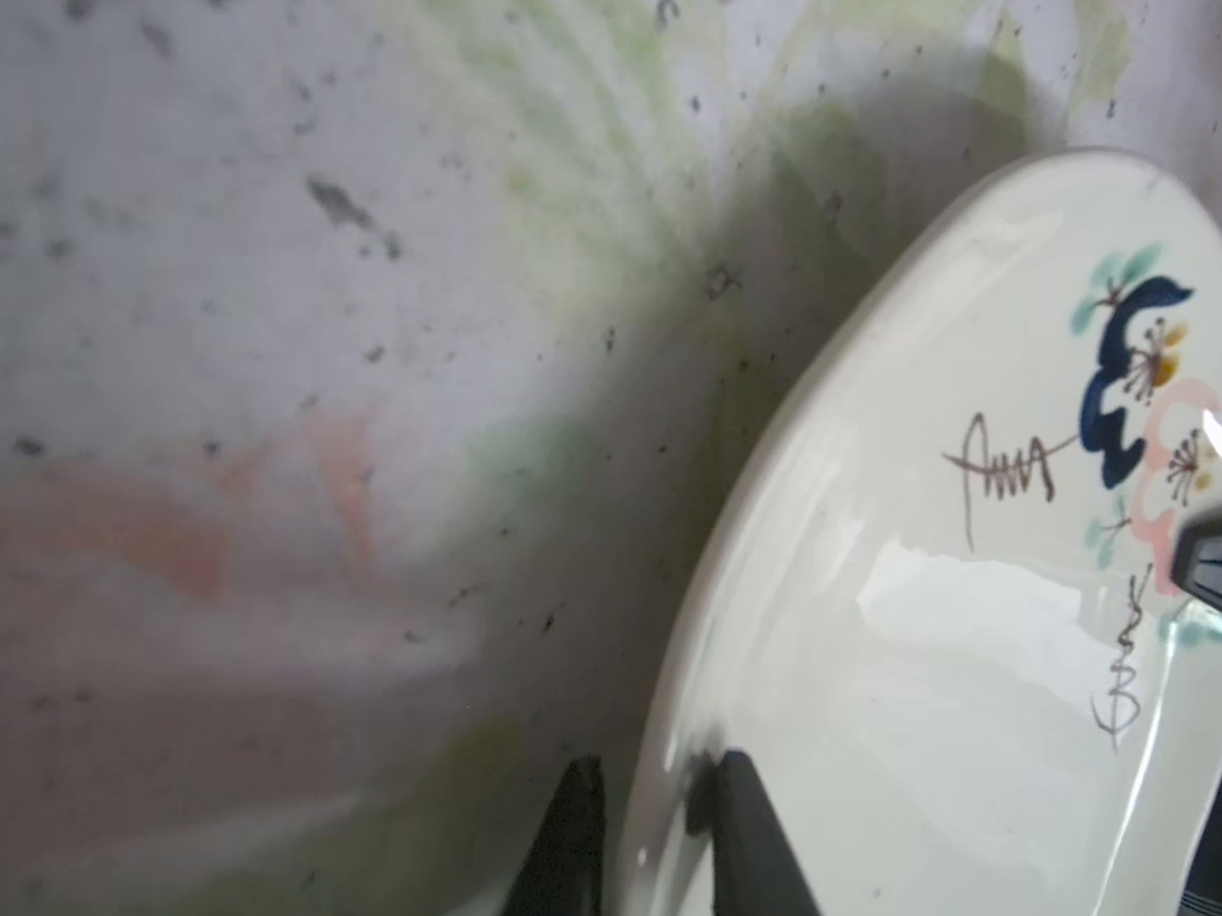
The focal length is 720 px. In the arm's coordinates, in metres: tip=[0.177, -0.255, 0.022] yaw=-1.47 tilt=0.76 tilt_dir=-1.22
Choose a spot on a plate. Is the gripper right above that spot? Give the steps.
Plate: at (938, 620)
Going straight down, the gripper lands at: (658, 808)
Error right in the image ≈ 0.064 m
Error up in the image ≈ 0.001 m
Image right, in the arm's axes = (cos(yaw), sin(yaw)) = (cos(-1.47), sin(-1.47)) = (0.101, -0.995)
Image up, in the arm's axes = (-sin(yaw), cos(yaw)) = (0.995, 0.101)
Move = error right * image right + error up * image up = 0.064 * (0.101, -0.995) + 0.001 * (0.995, 0.101) = (0.007, -0.064) m
New position = tip + move = (0.177, -0.255) + (0.007, -0.064) = (0.184, -0.319) m
Distance to move = sqrt(0.007^2 + (-0.064)^2) = 0.064 m
Lined up (within 0.02 m)? 0.064 >= 0.02, so no
